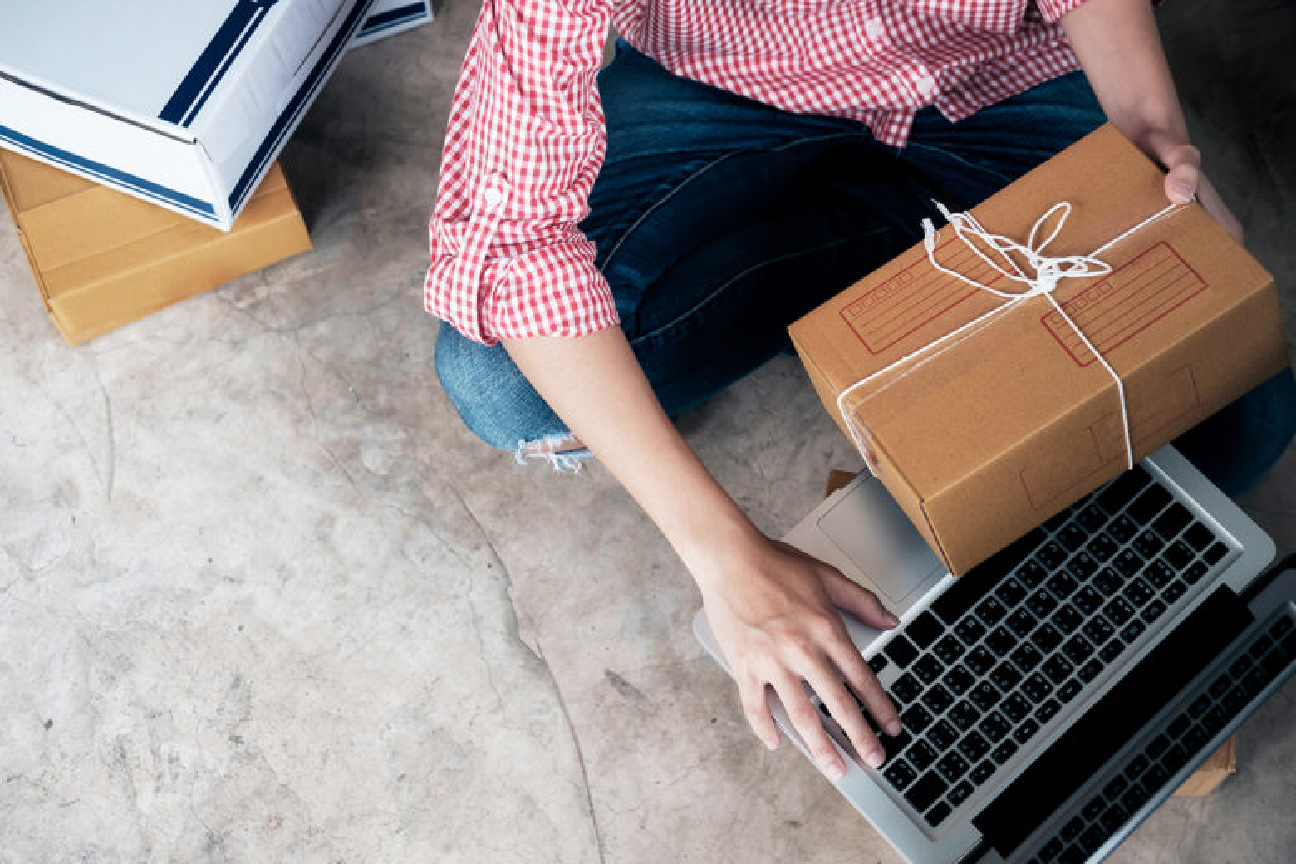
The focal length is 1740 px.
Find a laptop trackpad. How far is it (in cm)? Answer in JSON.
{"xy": [881, 542], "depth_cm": 107.3}
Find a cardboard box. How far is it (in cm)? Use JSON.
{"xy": [1030, 361], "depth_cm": 97.5}
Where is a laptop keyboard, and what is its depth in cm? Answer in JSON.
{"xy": [1032, 635], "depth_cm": 105.5}
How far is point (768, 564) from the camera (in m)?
1.065
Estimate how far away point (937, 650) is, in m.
1.055
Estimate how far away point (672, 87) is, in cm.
130.2
